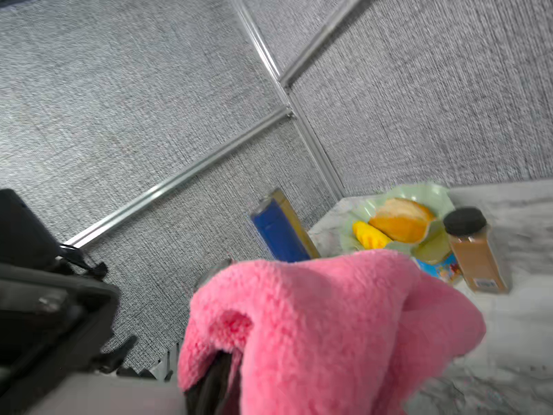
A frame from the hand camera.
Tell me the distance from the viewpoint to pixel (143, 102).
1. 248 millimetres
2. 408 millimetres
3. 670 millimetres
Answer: 3. 670 millimetres
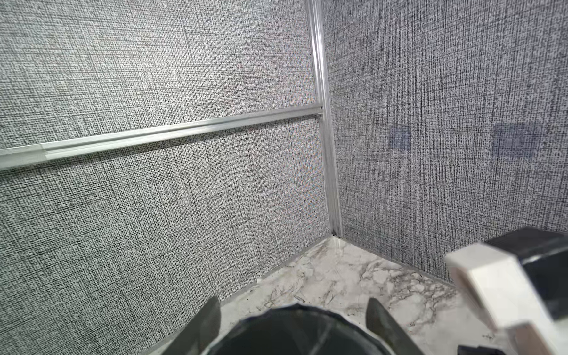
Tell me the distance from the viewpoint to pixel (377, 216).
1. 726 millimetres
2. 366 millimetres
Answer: 1. 726 millimetres
